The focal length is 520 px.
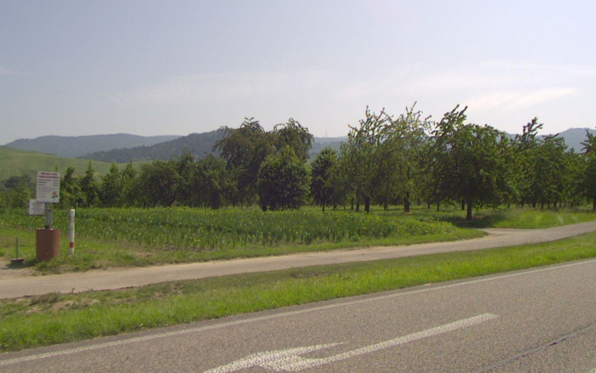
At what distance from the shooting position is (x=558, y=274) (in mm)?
11264

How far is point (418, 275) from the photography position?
10359mm

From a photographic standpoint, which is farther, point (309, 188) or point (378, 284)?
point (309, 188)

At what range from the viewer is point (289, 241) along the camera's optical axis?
825 inches

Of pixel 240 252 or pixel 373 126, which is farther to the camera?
pixel 373 126

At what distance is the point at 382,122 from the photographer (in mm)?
44105

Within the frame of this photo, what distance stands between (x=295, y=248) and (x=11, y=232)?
1326cm

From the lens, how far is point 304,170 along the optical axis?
161ft

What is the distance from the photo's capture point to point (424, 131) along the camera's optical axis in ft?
164

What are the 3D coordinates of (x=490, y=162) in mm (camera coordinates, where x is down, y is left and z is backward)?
(-1593, -13295, -36838)

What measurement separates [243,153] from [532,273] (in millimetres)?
48662

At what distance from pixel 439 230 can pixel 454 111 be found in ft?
45.6

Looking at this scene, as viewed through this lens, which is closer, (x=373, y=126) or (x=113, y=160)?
(x=373, y=126)

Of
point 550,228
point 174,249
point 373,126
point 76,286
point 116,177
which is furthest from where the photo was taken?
point 116,177

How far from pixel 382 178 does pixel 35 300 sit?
3461cm

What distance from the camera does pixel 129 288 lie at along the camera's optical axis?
10773 mm

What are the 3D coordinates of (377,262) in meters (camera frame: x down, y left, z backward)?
(2.11, -2.29, -15.05)

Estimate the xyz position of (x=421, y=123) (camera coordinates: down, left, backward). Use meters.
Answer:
(-5.68, -11.53, -49.52)

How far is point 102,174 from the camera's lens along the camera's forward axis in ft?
244

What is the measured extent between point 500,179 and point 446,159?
4.48 metres

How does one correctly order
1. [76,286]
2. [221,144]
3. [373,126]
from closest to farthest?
[76,286] < [373,126] < [221,144]

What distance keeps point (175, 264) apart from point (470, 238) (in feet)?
56.7

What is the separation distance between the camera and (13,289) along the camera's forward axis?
10.3 metres
